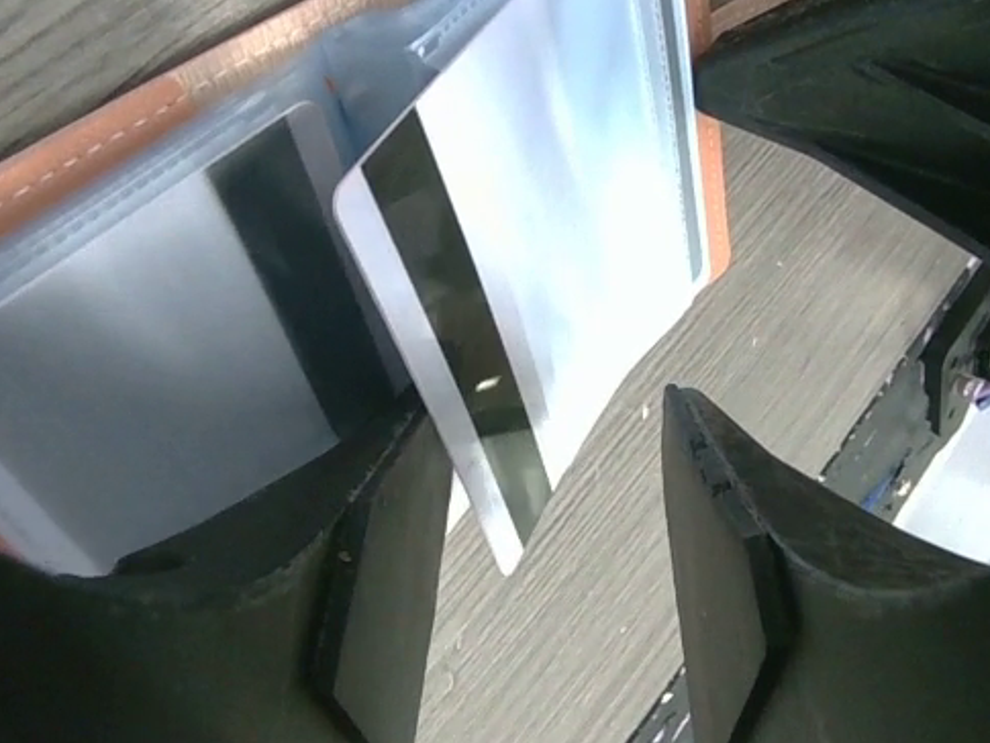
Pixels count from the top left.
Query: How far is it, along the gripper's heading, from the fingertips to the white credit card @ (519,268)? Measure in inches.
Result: 0.6 in
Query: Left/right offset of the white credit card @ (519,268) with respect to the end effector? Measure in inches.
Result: 0.2 in left
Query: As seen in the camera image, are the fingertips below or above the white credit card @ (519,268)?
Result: below
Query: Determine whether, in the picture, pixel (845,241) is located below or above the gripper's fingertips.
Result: above
